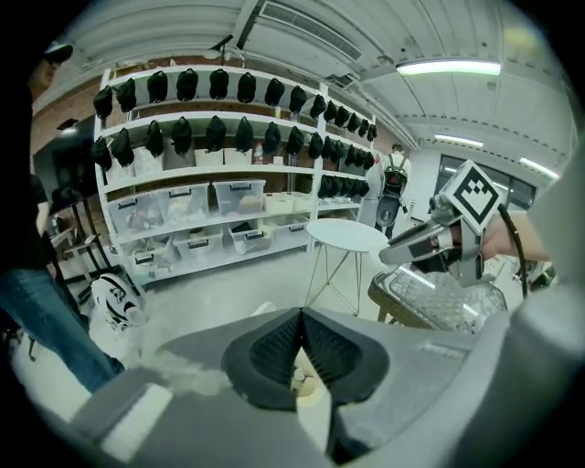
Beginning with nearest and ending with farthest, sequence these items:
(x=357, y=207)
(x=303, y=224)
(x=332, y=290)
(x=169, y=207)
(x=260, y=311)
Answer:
(x=260, y=311)
(x=169, y=207)
(x=332, y=290)
(x=303, y=224)
(x=357, y=207)

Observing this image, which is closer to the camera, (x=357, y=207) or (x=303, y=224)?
(x=303, y=224)

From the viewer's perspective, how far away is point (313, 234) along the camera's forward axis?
2.365ft

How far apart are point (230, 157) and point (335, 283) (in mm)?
1505

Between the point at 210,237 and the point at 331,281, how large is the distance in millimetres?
1195

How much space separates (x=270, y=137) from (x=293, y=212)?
72.1 cm

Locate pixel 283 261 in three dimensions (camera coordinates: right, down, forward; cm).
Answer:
(-14.8, 26.6, 159.2)

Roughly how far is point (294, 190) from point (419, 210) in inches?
180.82

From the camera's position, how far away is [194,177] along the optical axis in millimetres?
1195

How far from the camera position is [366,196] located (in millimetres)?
2076

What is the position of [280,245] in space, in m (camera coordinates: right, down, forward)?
(-0.179, 0.069, 1.503)

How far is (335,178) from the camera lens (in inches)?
59.89

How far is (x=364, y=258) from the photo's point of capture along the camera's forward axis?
175.1 centimetres

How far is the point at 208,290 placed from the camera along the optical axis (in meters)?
1.10

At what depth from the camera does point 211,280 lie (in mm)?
1220

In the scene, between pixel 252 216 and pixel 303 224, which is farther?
pixel 303 224

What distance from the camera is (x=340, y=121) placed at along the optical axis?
122.0 cm
